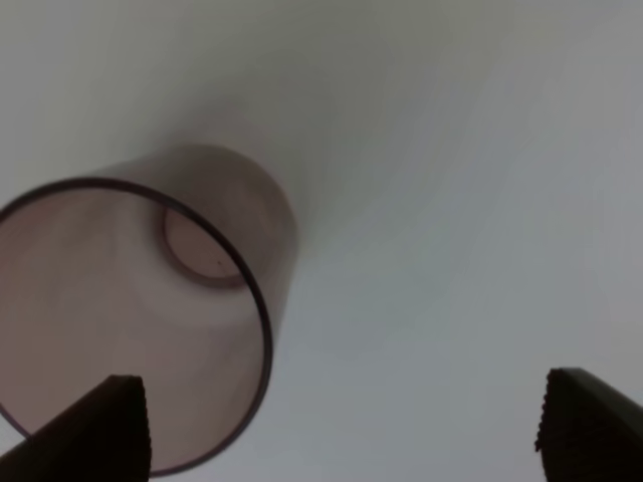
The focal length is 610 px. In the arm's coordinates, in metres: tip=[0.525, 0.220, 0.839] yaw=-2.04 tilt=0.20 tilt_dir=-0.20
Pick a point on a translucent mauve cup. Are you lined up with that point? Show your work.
Translucent mauve cup: at (146, 266)
Spot straight below the gripper: (349, 267)
Offset right in the image ≈ -0.075 m
Offset up in the image ≈ 0.000 m
Image right, in the arm's axes = (cos(yaw), sin(yaw)) = (cos(-2.04), sin(-2.04)) = (-0.452, -0.892)
Image up, in the arm's axes = (-sin(yaw), cos(yaw)) = (0.892, -0.452)
Move = offset right * image right + offset up * image up = -0.075 * (-0.452, -0.892) + 0.000 * (0.892, -0.452) = (0.034, 0.067) m
Target = tip + move = (0.525, 0.220) + (0.034, 0.067) = (0.559, 0.287) m
Length of the move = sqrt(0.034^2 + 0.067^2) = 0.075 m
Lined up (within 0.02 m)? 0.075 >= 0.02, so no
